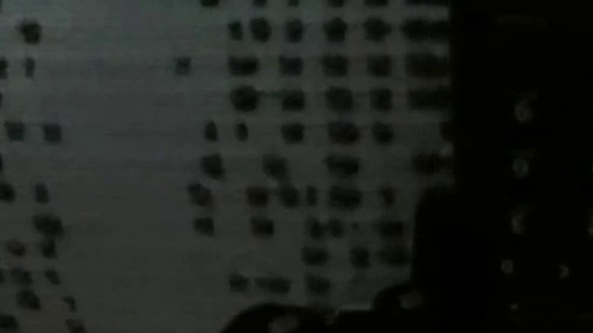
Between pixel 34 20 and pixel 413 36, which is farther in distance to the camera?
pixel 34 20

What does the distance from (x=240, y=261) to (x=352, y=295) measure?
0.99 inches

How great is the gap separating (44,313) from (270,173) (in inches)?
2.73

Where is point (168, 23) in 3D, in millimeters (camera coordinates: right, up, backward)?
(-25, 29, -172)

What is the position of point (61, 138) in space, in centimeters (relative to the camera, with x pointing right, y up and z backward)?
(-4.8, 0.6, -18.5)

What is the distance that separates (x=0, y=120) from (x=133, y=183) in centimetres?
3.2

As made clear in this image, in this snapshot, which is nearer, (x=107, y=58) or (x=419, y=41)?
(x=419, y=41)

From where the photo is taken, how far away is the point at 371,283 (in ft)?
0.57

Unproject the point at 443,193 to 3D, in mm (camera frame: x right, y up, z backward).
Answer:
(29, -5, -160)

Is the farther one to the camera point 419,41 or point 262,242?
point 262,242

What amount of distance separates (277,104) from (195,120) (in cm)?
1.8

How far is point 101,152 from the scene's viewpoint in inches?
7.17

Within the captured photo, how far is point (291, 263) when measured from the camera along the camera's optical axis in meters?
0.18

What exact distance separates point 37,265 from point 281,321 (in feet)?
0.32

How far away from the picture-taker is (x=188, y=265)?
18.5cm

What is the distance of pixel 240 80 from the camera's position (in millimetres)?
168

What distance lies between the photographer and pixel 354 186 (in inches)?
6.61

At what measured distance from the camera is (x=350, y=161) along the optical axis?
167 millimetres

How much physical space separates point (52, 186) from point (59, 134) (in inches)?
0.47

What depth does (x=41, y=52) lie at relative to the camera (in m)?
0.18

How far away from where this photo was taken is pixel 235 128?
0.564 ft
